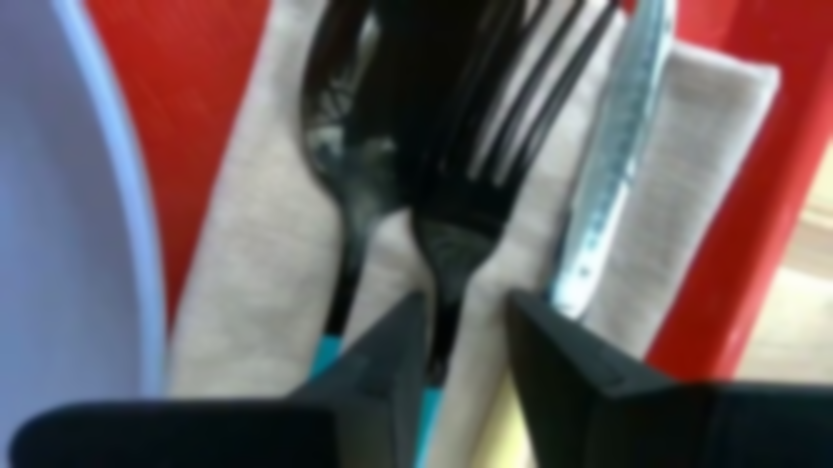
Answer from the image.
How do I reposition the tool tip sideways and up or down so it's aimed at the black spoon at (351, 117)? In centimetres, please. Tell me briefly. Just 2.6 centimeters left and 4.7 centimeters up.
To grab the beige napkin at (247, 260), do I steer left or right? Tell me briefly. From what I can see, left.
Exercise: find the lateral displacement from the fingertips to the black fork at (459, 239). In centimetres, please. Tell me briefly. Probably 0.2 centimeters left.
